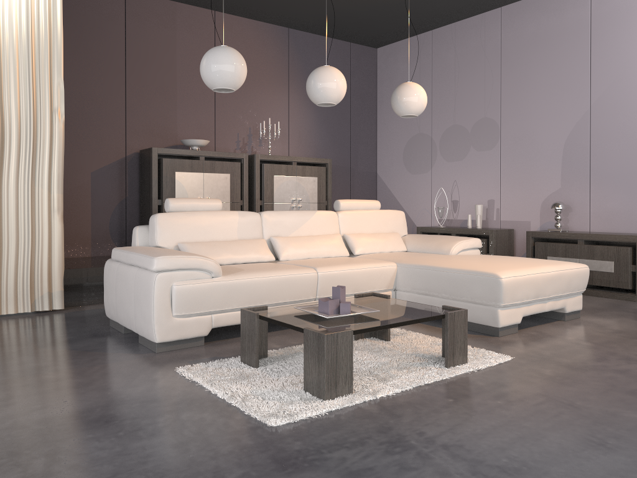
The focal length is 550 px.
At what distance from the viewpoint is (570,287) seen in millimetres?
3775

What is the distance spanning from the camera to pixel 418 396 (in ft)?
7.59

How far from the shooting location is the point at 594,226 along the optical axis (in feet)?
17.3

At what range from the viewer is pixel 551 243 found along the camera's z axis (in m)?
5.18

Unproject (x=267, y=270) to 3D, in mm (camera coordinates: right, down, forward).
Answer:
(-318, 363, 3411)

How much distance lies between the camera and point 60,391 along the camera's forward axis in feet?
7.81

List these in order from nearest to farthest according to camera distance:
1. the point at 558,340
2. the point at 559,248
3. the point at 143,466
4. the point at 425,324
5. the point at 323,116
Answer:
1. the point at 143,466
2. the point at 558,340
3. the point at 425,324
4. the point at 559,248
5. the point at 323,116

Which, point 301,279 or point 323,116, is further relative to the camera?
point 323,116

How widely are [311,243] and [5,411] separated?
244cm

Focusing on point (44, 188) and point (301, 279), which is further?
point (44, 188)

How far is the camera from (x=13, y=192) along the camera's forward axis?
400cm

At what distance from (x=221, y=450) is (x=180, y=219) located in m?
2.16

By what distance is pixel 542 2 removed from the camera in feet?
18.7

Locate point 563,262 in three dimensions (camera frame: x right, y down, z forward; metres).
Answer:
(1.71, 0.36, 3.85)

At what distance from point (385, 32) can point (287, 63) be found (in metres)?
1.33

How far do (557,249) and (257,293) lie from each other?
3174 mm

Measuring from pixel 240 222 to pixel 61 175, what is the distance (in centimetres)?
145

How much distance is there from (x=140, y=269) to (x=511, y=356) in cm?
211

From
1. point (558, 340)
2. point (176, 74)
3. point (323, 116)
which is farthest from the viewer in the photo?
point (323, 116)

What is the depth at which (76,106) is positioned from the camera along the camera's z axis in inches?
210

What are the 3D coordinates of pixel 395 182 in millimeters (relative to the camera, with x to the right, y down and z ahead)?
(1042, -399, 7412)

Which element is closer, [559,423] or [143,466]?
[143,466]

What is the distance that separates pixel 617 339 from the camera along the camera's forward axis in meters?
3.31
